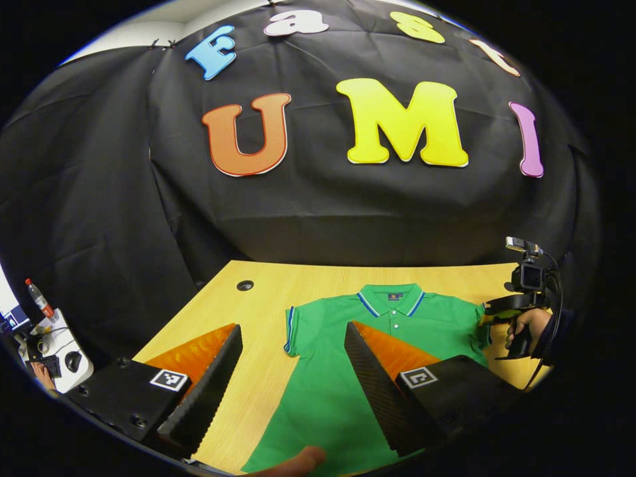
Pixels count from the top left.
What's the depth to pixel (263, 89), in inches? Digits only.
19.2

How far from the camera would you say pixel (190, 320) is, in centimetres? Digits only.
43.7

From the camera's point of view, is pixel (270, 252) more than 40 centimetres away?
yes

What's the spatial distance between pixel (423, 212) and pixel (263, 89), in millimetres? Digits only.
637

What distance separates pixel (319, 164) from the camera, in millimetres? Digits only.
556

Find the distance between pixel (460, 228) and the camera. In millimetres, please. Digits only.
540

